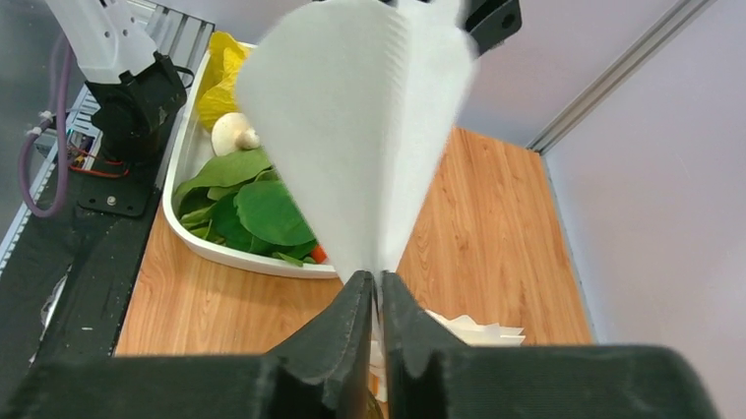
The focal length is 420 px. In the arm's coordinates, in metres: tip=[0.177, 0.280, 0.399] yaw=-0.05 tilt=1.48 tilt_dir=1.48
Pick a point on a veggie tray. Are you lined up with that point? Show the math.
Veggie tray: pixel (231, 213)
Spot straight below the gripper: (362, 284)
Offset right in the image ≈ -0.041 m
Offset up in the image ≈ 0.214 m
Image right, in the arm's axes = (cos(yaw), sin(yaw)) = (cos(-0.05), sin(-0.05)) = (0.999, -0.050)
Image up, in the arm's axes = (-sin(yaw), cos(yaw)) = (0.050, 0.999)
Move = offset right × image right + offset up × image up = -0.041 × (0.999, -0.050) + 0.214 × (0.050, 0.999) = (-0.030, 0.216) m
New position = tip + move = (0.177, 0.280) + (-0.030, 0.216) = (0.147, 0.496) m
Length of the move = √((-0.030)² + 0.216²) = 0.218 m
Lined up (within 0.02 m)? 0.218 ≥ 0.02, so no
